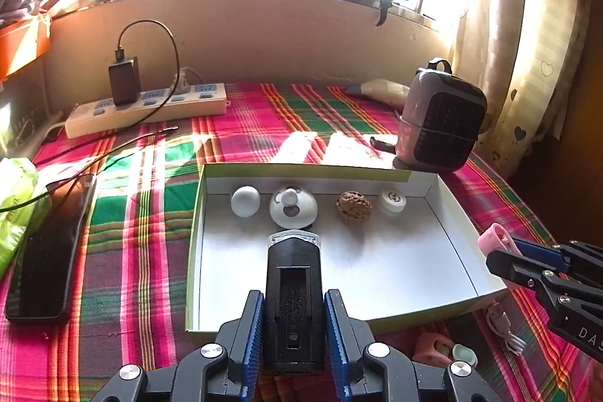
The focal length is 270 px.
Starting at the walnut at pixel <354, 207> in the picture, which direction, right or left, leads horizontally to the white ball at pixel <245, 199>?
left
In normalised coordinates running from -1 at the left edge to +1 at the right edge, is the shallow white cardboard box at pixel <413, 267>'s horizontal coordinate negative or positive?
positive
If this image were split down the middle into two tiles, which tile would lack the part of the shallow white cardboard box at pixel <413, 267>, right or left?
left
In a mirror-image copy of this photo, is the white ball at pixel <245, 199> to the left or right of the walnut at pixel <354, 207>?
right
